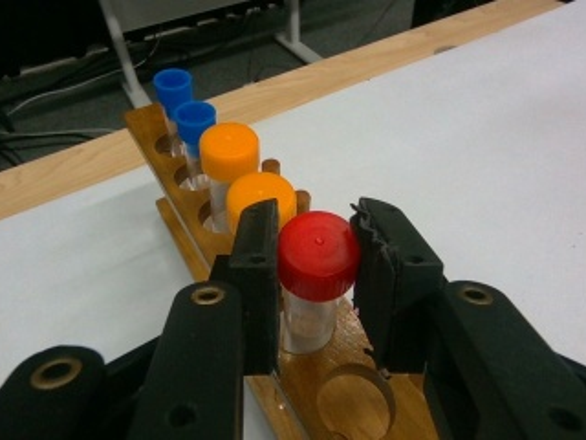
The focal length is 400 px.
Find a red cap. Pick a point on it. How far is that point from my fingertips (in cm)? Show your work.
Where the fingertips would meet: pixel (313, 247), depth: about 11.4 cm
Red cap: pixel (319, 252), depth: about 8.8 cm
Forward = object depth - fingertip depth = 8.8 - 11.4 = -2.6 cm
Right of the fingertips: about -0.1 cm
Down from the fingertips: about -0.1 cm
Straight-line distance = sqrt(forward^2 + right^2 + down^2) = sqrt((-2.6)^2 + (-0.1)^2 + (-0.1)^2) = 2.6 cm
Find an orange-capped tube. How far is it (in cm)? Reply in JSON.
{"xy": [259, 187], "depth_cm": 10.4}
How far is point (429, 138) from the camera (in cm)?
34.0
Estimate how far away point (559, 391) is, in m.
0.050
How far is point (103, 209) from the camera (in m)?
0.298
